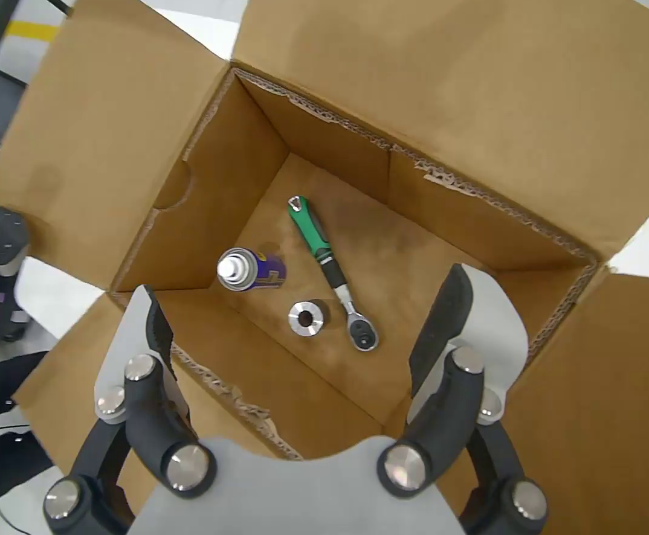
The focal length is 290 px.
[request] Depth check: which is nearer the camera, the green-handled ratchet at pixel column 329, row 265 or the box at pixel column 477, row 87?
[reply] The box is in front.
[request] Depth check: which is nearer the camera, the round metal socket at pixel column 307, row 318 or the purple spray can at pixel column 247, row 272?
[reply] The purple spray can is in front.
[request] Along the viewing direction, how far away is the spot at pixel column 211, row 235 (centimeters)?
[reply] Close to 34.5 centimeters.
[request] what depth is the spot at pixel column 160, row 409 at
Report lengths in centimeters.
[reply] That's 7.0 centimeters.
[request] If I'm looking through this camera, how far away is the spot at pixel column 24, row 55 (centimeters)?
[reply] Its depth is about 141.0 centimeters.
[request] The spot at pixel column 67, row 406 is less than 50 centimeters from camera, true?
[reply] yep
